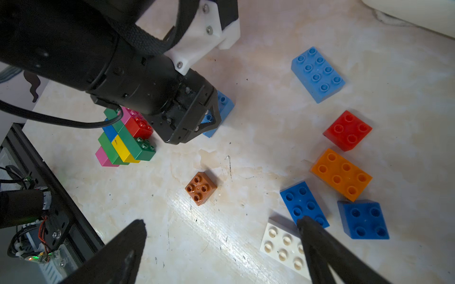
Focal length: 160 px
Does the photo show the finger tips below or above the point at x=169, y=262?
above
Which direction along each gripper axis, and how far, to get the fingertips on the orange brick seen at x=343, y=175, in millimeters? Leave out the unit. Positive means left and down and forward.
-133, 26, 79
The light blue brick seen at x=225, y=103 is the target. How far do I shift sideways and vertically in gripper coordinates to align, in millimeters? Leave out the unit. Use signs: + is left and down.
-2, -24
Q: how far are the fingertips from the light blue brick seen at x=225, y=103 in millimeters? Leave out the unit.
176
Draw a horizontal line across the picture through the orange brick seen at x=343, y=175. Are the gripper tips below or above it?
below
